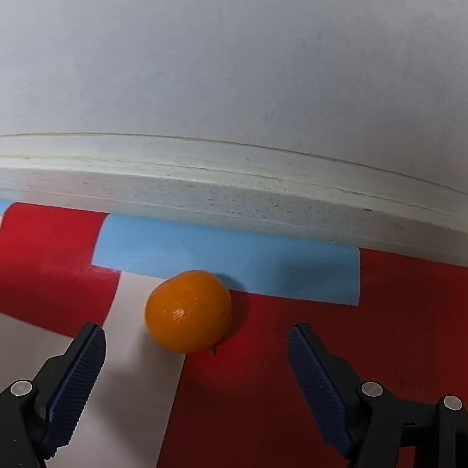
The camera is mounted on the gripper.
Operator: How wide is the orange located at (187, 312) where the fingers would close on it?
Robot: approximately 39 mm
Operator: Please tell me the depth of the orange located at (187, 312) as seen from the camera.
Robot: approximately 126 mm
